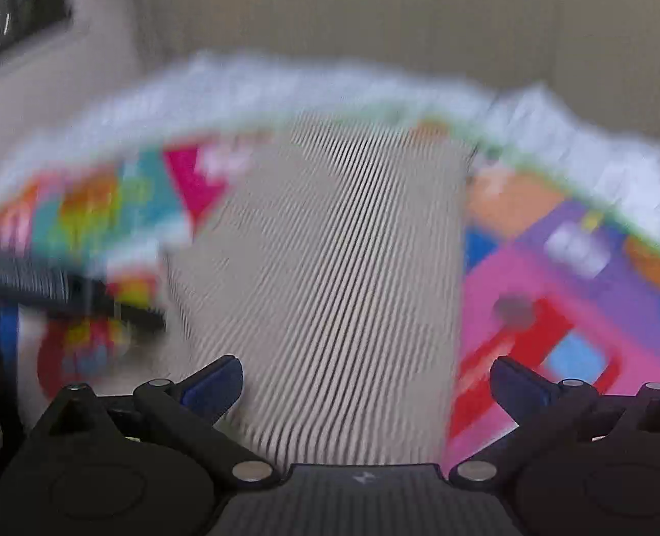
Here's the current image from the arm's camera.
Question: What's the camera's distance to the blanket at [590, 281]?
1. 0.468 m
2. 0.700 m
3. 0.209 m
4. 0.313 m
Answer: 3

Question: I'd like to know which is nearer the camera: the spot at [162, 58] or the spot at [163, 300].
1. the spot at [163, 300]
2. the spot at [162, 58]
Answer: 1

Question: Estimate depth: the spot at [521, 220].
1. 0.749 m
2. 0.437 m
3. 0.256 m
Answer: 3

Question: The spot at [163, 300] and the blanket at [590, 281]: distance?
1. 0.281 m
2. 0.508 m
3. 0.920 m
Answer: 1

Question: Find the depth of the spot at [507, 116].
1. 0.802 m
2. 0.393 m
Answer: 2

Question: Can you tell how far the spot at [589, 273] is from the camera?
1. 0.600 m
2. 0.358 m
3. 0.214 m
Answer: 3

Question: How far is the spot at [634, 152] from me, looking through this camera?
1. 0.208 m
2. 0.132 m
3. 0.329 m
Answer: 3

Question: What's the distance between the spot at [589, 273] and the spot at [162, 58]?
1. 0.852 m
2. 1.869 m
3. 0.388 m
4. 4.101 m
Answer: 2

